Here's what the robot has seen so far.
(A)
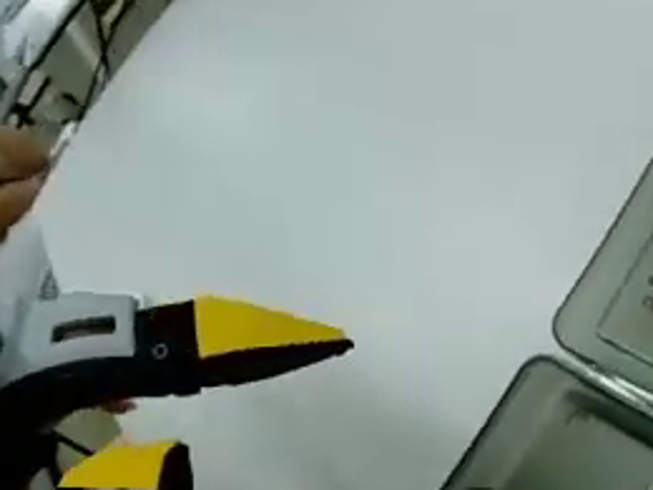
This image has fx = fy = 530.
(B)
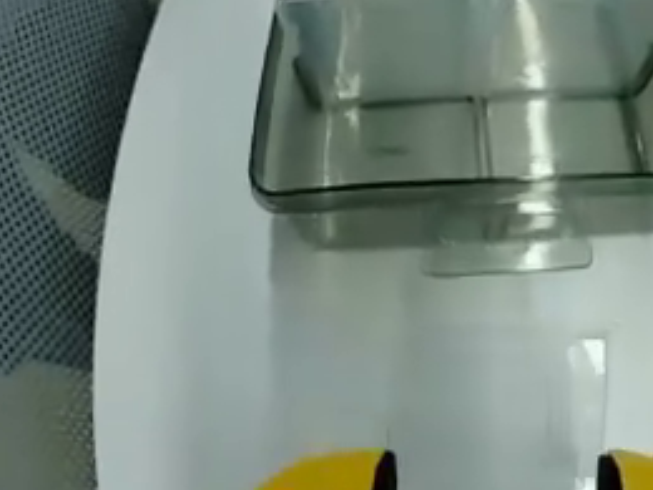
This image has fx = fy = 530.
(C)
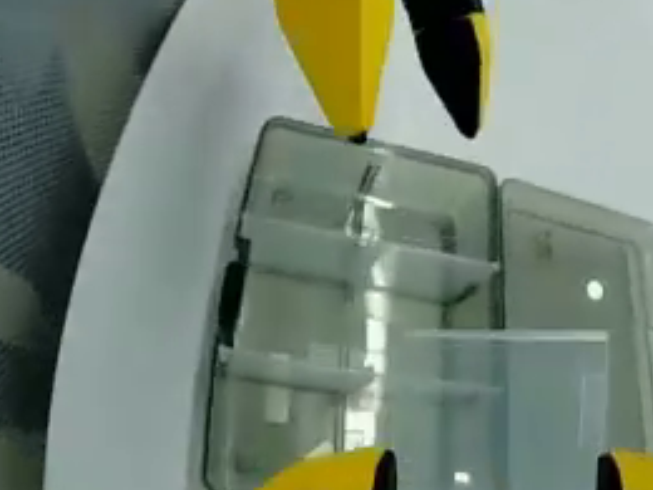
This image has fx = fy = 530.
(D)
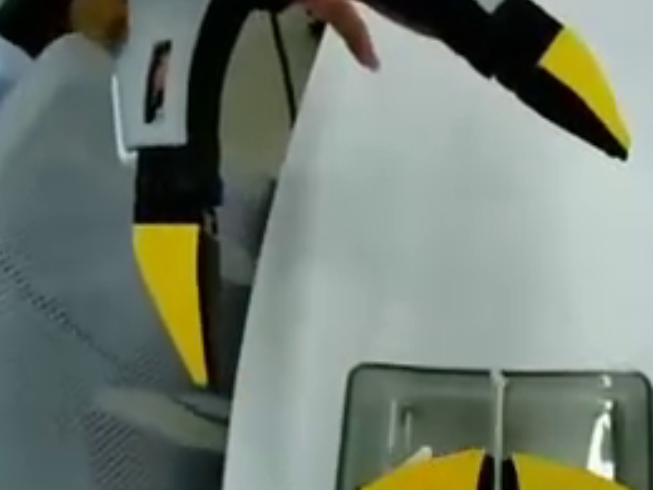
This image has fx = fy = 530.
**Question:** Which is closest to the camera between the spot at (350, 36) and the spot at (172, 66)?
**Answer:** The spot at (172, 66).

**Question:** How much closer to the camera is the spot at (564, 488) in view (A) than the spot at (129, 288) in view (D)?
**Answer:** 11.3 cm.

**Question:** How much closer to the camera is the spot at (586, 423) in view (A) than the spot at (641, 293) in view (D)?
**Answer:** 4.4 cm.

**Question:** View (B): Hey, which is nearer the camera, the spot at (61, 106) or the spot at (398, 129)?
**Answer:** The spot at (398, 129).

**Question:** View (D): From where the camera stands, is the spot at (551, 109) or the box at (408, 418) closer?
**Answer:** The spot at (551, 109).

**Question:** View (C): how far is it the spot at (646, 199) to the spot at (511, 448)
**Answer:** 22.4 cm.

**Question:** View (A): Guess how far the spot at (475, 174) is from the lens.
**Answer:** 24.3 cm.

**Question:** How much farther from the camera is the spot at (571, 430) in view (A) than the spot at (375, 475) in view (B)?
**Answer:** 7.6 cm.

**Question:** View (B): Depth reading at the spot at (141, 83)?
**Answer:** 20.3 cm.

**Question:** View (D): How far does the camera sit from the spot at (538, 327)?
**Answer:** 22.6 cm.

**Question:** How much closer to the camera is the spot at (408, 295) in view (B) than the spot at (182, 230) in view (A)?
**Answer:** 21.9 cm.

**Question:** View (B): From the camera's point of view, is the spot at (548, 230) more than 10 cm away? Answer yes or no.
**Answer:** Yes.

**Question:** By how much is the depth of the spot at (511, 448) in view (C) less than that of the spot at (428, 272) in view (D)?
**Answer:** 5.7 cm.

